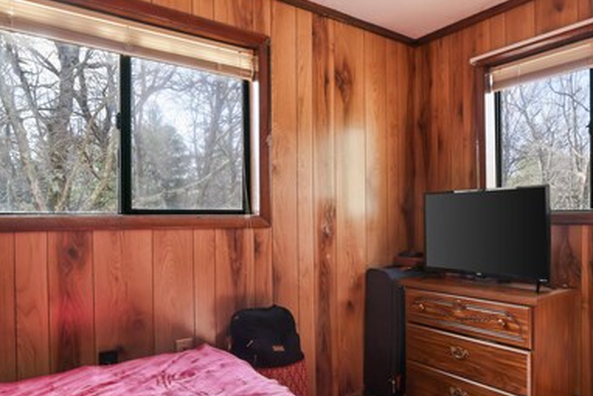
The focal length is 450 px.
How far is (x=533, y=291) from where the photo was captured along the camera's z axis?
6.92 feet

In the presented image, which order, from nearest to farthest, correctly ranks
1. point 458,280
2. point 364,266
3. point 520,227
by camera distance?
point 520,227, point 458,280, point 364,266

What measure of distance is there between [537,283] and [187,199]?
1890 millimetres

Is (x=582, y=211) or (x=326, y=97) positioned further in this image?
(x=326, y=97)

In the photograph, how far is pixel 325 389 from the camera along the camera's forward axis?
2814 millimetres

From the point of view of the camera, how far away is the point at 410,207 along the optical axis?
10.8 ft

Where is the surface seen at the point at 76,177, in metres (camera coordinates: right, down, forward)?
(-1.00, -0.09, 2.29)

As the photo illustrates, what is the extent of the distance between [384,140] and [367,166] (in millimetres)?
259

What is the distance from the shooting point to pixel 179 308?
240cm

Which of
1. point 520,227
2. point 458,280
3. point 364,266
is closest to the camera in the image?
point 520,227

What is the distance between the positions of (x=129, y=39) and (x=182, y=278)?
3.97ft

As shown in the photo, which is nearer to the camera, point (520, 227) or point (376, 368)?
point (520, 227)

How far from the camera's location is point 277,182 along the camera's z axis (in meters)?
2.72

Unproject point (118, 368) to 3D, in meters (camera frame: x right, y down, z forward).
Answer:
(-0.70, 0.69, 1.91)

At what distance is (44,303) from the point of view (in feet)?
6.94

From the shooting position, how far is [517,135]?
2.73 meters

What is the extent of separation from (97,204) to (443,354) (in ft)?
6.40

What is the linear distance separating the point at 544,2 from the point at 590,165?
0.99m

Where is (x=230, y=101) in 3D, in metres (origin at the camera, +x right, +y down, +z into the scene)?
(-0.36, -0.56, 2.73)

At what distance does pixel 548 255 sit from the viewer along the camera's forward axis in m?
2.00

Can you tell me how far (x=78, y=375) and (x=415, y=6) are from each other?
8.77 ft

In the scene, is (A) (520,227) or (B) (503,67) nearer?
(A) (520,227)

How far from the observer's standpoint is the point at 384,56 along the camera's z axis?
322cm
